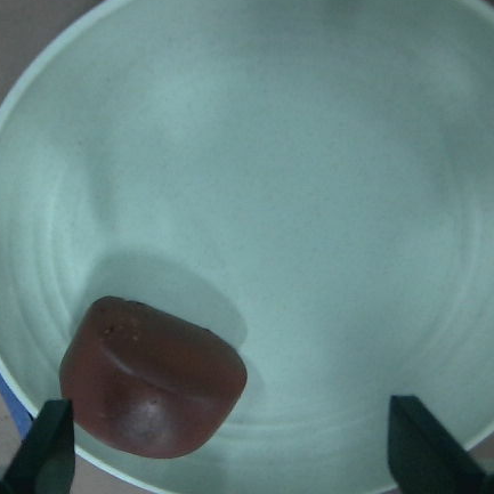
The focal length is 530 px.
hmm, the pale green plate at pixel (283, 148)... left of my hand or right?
right

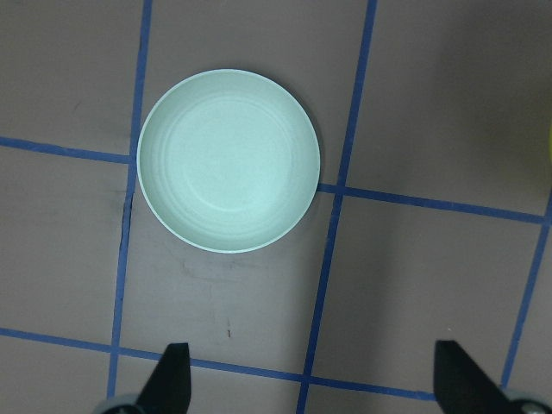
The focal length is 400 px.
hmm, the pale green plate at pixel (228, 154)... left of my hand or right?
left

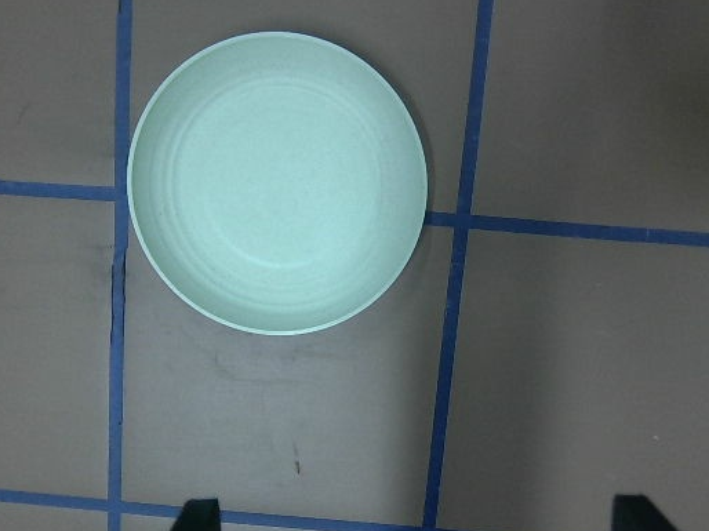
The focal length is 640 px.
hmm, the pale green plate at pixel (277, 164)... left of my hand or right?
left

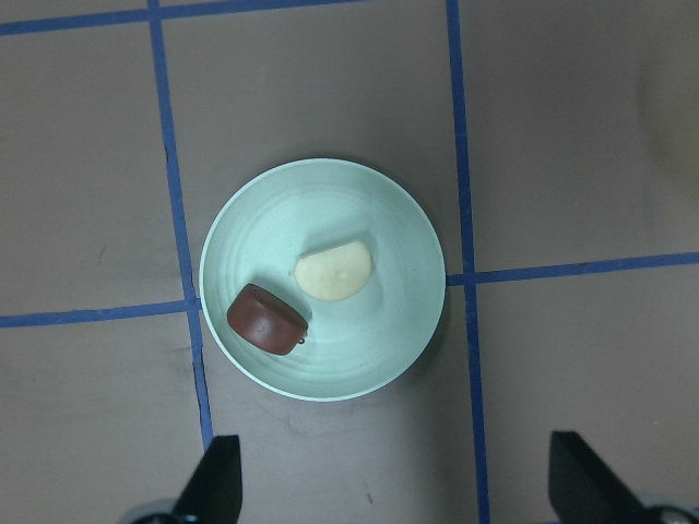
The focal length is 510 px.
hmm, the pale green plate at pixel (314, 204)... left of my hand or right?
left

